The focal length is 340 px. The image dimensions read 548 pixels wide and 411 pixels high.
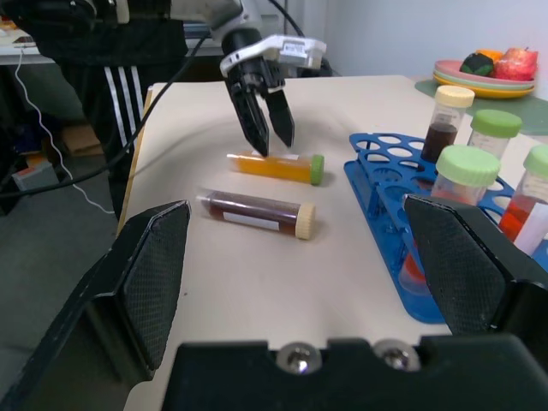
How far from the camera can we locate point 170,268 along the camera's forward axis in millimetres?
84

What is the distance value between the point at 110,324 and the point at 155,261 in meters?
0.016

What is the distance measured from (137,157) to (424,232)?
16.63 inches

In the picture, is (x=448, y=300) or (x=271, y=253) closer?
(x=448, y=300)

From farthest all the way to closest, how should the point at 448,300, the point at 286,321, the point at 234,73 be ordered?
1. the point at 234,73
2. the point at 286,321
3. the point at 448,300

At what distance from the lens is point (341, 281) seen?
0.274 metres

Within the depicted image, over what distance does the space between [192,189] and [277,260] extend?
145 mm

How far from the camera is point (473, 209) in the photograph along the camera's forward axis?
0.079 metres

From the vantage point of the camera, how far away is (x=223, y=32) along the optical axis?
0.374 meters

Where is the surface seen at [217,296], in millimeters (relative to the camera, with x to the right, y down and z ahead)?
(-41, 69, 258)

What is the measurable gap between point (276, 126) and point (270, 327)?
0.847 ft

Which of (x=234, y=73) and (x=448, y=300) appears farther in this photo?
(x=234, y=73)

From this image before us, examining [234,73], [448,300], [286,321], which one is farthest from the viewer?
[234,73]

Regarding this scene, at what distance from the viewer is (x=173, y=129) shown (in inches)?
20.31

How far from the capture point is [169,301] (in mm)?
82

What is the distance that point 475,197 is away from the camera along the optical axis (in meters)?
0.203

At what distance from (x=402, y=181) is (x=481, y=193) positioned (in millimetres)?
113

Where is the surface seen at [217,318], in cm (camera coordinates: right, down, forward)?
(-3.8, 8.1, 24.3)

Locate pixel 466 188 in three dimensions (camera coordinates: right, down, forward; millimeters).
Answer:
(114, -10, 199)

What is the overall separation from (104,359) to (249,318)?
190 millimetres

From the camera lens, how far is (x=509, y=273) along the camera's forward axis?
0.061 meters

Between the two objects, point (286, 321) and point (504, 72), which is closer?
point (286, 321)

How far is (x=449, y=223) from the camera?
7.8cm
